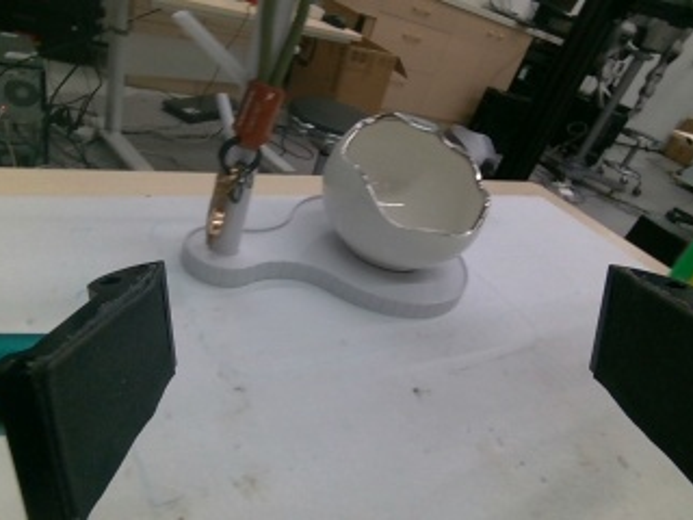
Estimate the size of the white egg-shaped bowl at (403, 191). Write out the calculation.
Real size ≈ 12.6 cm
Opposite edges: (343, 137), (460, 253)
Apparent size = √((460 − 343)² + (253 − 137)²) = 165 px
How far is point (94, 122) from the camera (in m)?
1.796
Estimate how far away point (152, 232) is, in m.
0.353
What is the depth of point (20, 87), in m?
1.339
